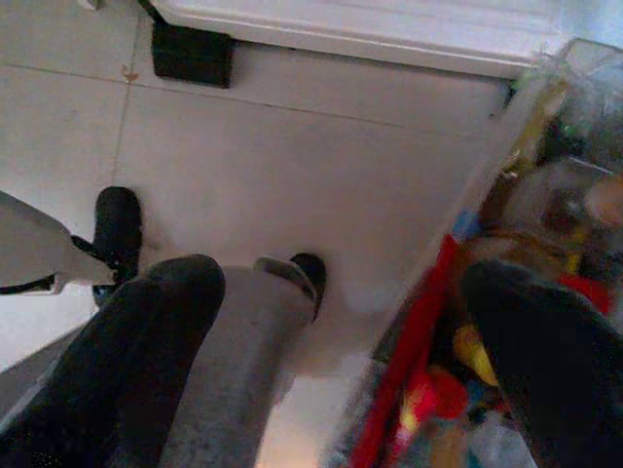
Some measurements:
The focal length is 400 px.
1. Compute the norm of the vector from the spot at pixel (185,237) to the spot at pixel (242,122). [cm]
Roughly 20.5 cm.
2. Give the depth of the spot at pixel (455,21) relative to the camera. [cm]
Roughly 52.6 cm.
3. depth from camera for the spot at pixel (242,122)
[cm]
Roughly 61.7 cm.
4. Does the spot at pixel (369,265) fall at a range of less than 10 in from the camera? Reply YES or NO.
NO.
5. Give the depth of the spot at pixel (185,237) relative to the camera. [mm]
Roughly 635 mm.
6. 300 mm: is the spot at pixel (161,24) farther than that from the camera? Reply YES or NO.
YES.
